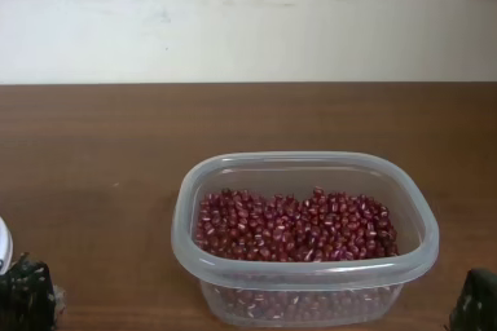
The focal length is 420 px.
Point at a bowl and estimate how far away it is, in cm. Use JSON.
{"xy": [339, 292], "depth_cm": 24.3}
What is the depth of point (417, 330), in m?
0.275
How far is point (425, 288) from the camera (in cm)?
30.4
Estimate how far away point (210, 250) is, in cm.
26.2
